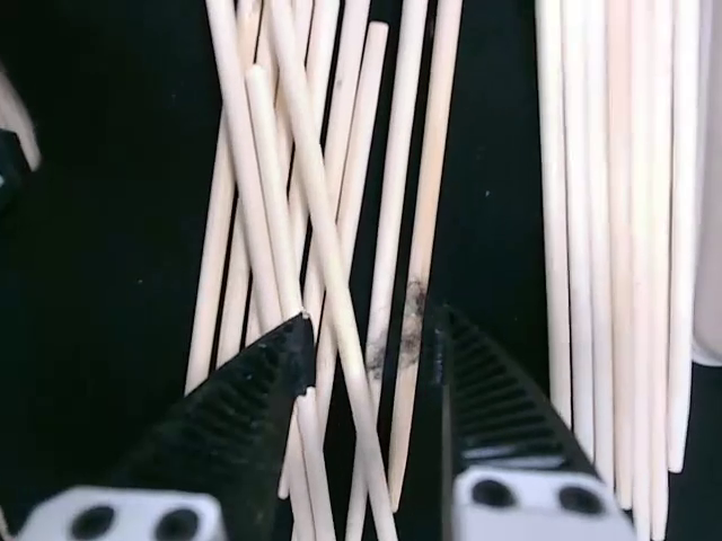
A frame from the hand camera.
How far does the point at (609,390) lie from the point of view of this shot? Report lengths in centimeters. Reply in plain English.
I'd estimate 15.1 centimeters.
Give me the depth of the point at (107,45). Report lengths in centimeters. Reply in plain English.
Roughly 12.3 centimeters from the viewpoint.
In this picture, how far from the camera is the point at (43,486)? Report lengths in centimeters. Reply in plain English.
Its depth is about 15.2 centimeters.
